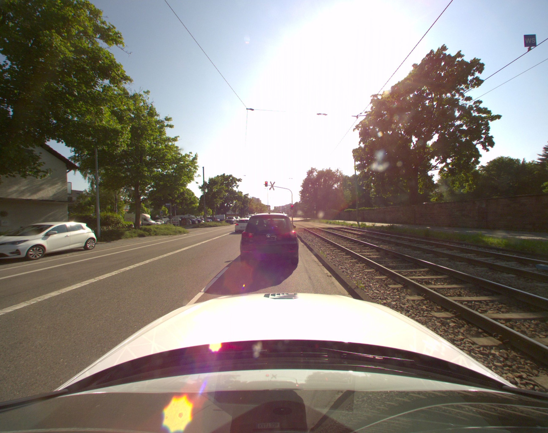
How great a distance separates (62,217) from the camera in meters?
18.6

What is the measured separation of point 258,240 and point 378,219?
27.7 m

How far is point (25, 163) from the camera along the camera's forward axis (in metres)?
10.2

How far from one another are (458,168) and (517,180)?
183ft

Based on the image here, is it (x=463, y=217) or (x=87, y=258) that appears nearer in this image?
(x=87, y=258)

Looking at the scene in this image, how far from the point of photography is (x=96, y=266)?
6.68m

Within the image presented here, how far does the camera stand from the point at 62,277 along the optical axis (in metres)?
5.41

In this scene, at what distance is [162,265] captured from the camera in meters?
6.47

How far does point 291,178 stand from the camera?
23707 mm

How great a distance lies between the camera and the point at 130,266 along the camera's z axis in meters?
6.32

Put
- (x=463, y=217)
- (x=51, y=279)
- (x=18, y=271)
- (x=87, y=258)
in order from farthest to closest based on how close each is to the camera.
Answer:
(x=463, y=217)
(x=87, y=258)
(x=18, y=271)
(x=51, y=279)

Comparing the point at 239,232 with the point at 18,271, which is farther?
the point at 239,232

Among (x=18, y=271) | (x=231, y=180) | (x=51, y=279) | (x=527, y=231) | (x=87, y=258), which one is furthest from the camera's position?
(x=231, y=180)

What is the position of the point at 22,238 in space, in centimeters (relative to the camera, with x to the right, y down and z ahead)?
(-1061, 95, 852)

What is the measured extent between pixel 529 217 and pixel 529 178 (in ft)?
212

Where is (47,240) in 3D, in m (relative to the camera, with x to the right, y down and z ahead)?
(-10.31, 1.10, 9.19)

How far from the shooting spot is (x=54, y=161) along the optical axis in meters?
18.1

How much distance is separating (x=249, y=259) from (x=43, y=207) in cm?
2217

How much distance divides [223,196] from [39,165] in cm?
3923

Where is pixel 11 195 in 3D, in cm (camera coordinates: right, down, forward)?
(-2005, -144, 1541)

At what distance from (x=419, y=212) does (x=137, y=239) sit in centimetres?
2603

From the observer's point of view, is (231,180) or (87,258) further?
(231,180)

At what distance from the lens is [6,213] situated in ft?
49.7
